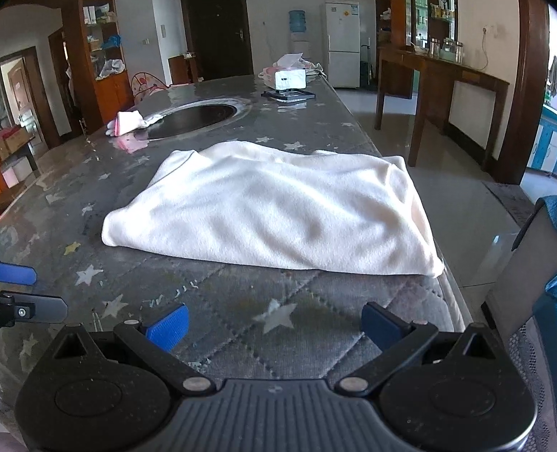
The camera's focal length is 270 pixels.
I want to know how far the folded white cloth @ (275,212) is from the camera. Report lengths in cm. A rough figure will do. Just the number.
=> 20
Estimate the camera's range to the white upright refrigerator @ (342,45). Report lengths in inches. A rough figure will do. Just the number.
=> 126
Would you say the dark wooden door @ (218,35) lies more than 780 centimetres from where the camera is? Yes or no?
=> no
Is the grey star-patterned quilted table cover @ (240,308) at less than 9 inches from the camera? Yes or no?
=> yes
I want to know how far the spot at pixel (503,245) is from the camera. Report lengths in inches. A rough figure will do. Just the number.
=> 42
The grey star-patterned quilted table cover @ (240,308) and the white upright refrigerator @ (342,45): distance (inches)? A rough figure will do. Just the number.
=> 165
